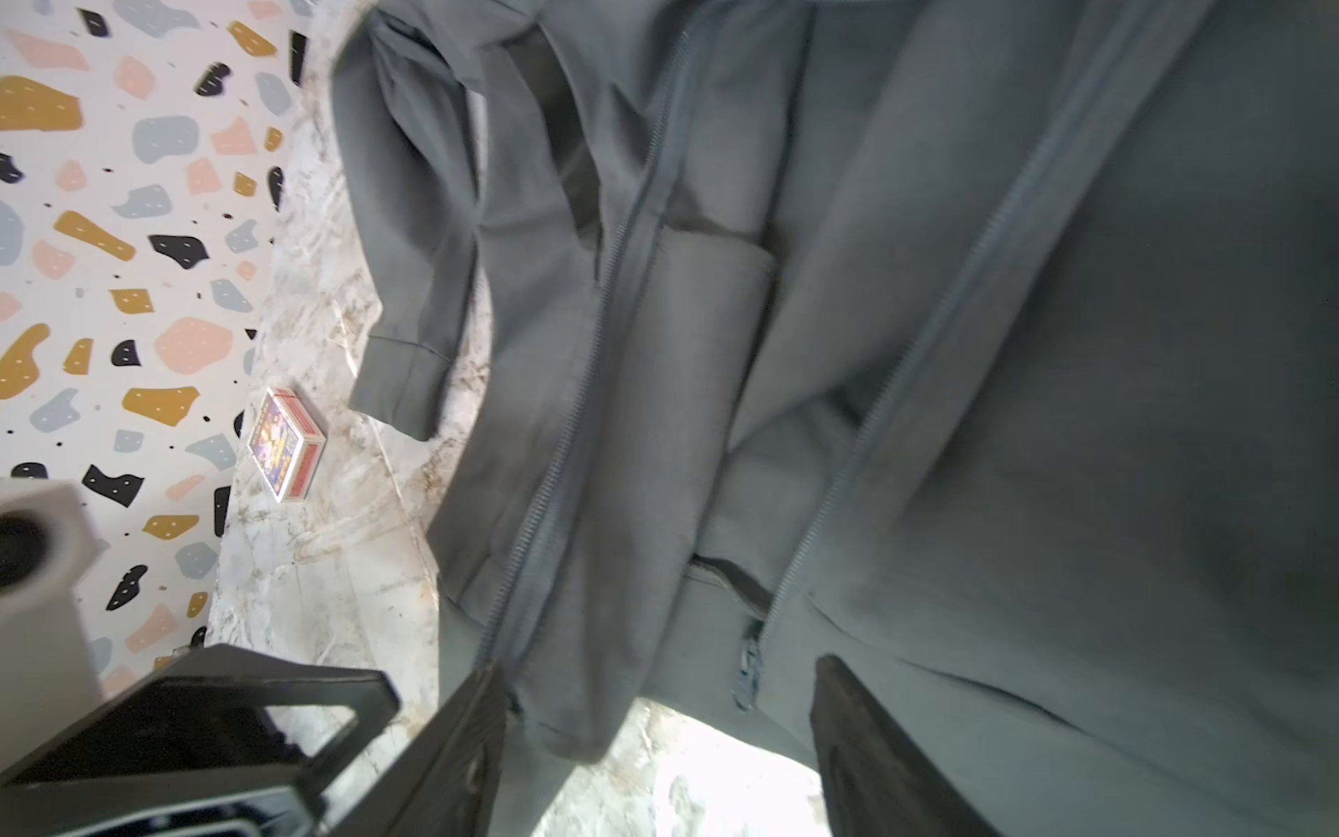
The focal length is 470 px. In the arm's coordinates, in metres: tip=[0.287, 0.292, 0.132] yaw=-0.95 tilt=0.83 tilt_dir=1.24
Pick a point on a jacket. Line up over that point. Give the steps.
Jacket: pixel (736, 204)
Spot straight below the gripper: (786, 605)
Offset right in the picture: about -0.010 m
Offset up in the picture: about 0.145 m
Picture right, in the arm's axes = (cos(yaw), sin(yaw)) = (cos(-0.95), sin(-0.95)) = (0.582, -0.813)
Picture up, in the arm's axes = (-sin(yaw), cos(yaw)) = (0.813, 0.582)
Move = offset right * picture right + offset up * picture up = -0.010 * (0.582, -0.813) + 0.145 * (0.813, 0.582) = (0.112, 0.093) m
Goal = tip + move = (0.287, 0.292) + (0.112, 0.093) = (0.399, 0.385) m
Length of the move = sqrt(0.112^2 + 0.093^2) = 0.146 m
Already lined up (within 0.02 m)? 0.146 >= 0.02, so no
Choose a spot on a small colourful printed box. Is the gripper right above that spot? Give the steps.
Small colourful printed box: pixel (286, 443)
Spot straight below the gripper: (786, 605)
Offset right in the picture: about -0.411 m
Offset up in the picture: about 0.082 m
Picture right, in the arm's axes = (cos(yaw), sin(yaw)) = (cos(-0.95), sin(-0.95)) = (0.582, -0.813)
Picture up, in the arm's axes = (-sin(yaw), cos(yaw)) = (0.813, 0.582)
Move = offset right * picture right + offset up * picture up = -0.411 * (0.582, -0.813) + 0.082 * (0.813, 0.582) = (-0.173, 0.382) m
Goal = tip + move = (0.287, 0.292) + (-0.173, 0.382) = (0.114, 0.674) m
Length of the move = sqrt((-0.173)^2 + 0.382^2) = 0.419 m
Lined up (within 0.02 m)? 0.419 >= 0.02, so no
